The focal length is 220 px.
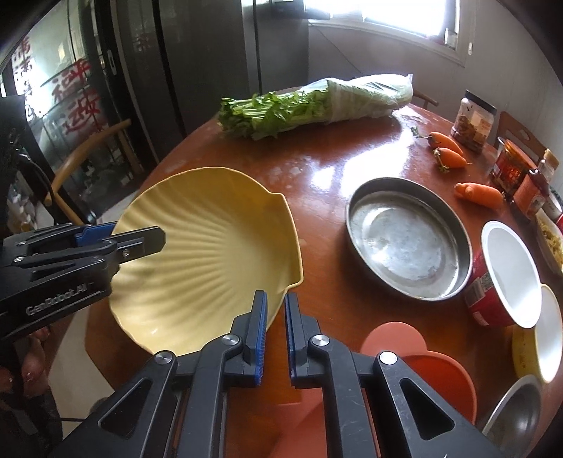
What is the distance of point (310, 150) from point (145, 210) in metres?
0.218

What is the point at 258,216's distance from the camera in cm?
17.0

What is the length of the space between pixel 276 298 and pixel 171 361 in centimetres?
8.3

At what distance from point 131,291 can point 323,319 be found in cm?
14.0

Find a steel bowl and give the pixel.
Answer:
(514, 412)

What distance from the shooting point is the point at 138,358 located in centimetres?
12.6

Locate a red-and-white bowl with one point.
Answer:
[507, 275]

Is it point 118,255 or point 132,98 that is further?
point 132,98

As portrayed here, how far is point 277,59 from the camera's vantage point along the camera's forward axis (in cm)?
72.3

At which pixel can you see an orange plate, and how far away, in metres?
(415, 359), 0.100 metres

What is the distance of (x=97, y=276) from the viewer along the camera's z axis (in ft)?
0.222

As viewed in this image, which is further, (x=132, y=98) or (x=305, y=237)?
(x=132, y=98)

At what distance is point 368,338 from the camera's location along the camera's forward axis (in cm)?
11.2

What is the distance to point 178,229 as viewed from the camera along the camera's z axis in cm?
16.4

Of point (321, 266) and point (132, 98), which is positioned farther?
point (132, 98)

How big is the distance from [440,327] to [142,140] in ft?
5.777

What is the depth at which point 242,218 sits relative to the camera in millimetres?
173

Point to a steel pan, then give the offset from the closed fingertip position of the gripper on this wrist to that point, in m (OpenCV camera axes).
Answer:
(408,236), offset (0.128, -0.041, 0.058)

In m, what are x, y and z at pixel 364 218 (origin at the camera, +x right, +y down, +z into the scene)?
(0.084, -0.022, 0.199)

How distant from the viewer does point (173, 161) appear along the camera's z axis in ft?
0.900

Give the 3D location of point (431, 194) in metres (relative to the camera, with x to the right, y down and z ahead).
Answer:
(0.170, -0.051, 0.191)

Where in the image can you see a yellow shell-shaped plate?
(211,254)
